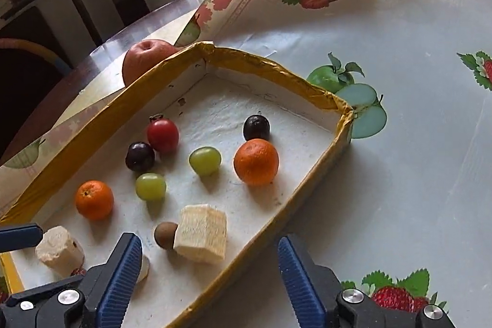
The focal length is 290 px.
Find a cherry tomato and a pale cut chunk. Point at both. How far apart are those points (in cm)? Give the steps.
Cherry tomato: at (162, 131), depth ≈ 26.4 cm
Pale cut chunk: at (201, 232), depth ≈ 18.8 cm
Gap in the image plane ≈ 8.3 cm
Depth gap = 26.4 − 18.8 = 7.6 cm
Total distance = √(gap in the image plane² + depth gap²) = √(8.3² + 7.6²) = 11.3 cm
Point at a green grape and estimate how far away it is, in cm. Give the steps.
Pixel: (151, 185)
Opposite edges: (135, 186), (166, 186)
Size in the image = 166 − 135 = 31 px
True size ≈ 2.6 cm
Depth = focal length × true size ÷ size in the image = 290 × 2.6 ÷ 31 = 24.3 cm
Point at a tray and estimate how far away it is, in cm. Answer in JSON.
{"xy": [206, 88], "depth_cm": 31.6}
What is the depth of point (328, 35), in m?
0.286
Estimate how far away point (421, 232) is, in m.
0.171
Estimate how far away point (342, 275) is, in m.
0.176
